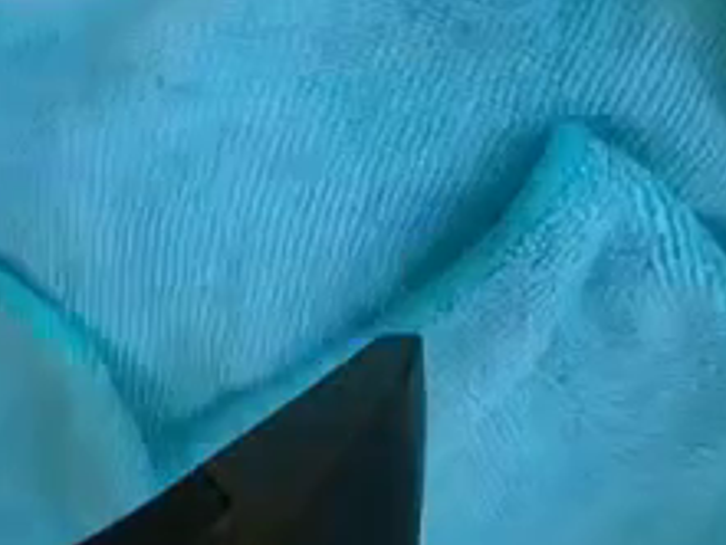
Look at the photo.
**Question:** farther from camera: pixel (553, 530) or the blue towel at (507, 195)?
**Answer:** pixel (553, 530)

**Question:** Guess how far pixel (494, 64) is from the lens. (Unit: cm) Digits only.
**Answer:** 17.5

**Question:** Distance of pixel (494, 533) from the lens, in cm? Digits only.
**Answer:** 22.2

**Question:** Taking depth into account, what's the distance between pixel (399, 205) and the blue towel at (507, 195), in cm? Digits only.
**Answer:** 2.0

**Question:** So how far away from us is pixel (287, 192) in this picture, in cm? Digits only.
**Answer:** 19.8

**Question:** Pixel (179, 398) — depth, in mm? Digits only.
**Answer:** 233

